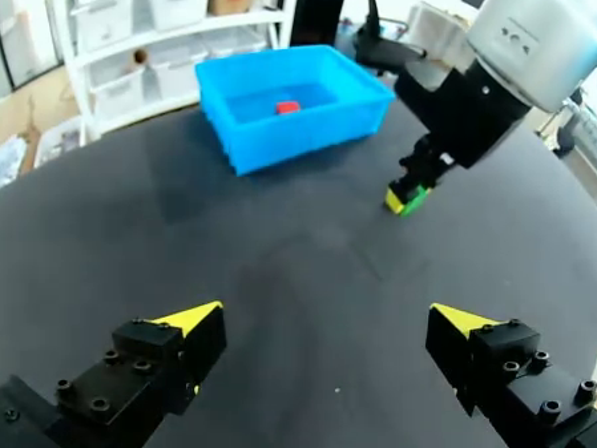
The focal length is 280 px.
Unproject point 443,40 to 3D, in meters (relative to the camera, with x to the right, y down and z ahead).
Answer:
(1.494, -1.931, 2.200)

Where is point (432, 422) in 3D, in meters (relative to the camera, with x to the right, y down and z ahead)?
(0.115, 0.185, 0.187)

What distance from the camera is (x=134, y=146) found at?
0.320 metres

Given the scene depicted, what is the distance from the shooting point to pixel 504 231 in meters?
0.323

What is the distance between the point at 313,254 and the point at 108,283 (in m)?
0.207

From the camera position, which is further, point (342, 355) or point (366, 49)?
point (366, 49)

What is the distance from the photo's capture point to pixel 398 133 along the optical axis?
40.5 centimetres

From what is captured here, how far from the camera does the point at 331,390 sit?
20.3cm

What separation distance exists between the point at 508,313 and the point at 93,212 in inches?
19.53

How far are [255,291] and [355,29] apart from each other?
2052mm

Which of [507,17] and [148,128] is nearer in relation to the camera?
[507,17]

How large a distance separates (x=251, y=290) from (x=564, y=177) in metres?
0.736

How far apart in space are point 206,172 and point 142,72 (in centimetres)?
118.2

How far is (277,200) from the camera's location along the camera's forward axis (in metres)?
0.302

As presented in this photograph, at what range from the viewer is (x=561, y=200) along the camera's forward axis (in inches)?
15.56

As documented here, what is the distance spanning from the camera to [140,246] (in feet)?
0.819

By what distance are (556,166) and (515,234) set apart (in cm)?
38.3

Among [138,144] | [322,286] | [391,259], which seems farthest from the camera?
[138,144]

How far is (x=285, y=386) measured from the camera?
201 mm

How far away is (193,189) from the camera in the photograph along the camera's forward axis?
0.296 m

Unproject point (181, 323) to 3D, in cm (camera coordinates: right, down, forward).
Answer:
(-4.1, 3.4, 8.7)

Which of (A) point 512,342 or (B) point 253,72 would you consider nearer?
(A) point 512,342

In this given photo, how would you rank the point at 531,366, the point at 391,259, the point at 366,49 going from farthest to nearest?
the point at 366,49 > the point at 391,259 > the point at 531,366
